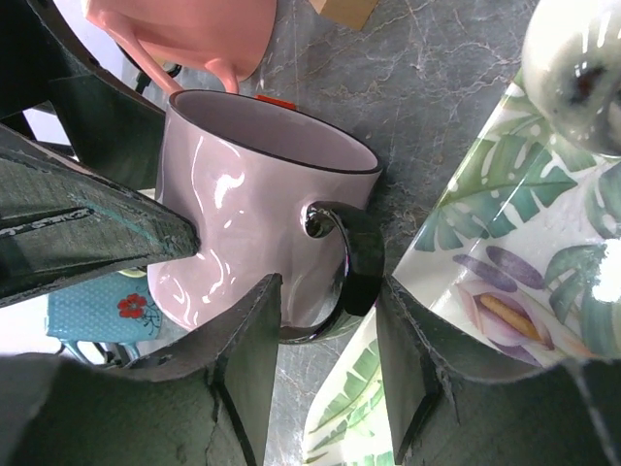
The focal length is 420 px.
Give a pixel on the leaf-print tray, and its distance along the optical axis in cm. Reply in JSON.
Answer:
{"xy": [524, 321], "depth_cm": 12.5}

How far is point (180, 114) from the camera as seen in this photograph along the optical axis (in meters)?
0.15

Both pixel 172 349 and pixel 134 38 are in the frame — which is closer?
pixel 172 349

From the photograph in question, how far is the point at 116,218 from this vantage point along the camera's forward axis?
142 mm

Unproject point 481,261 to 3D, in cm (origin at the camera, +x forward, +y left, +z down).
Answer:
(13.8, -5.8, 1.0)

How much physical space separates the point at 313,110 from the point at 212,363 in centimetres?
18.6

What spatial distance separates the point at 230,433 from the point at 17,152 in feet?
0.36

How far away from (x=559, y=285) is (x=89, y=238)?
0.492ft

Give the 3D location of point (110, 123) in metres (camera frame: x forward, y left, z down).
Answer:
(0.207, 0.097, -0.053)

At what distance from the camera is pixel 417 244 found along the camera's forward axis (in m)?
0.14

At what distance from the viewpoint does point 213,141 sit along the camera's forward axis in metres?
0.14

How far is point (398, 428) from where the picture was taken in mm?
94

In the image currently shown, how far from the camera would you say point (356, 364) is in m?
0.17

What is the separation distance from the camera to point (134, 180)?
0.22 meters

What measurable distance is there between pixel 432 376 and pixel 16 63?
21.5cm

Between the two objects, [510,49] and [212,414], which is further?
[510,49]

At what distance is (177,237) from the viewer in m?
0.15

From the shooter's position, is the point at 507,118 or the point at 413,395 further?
the point at 507,118
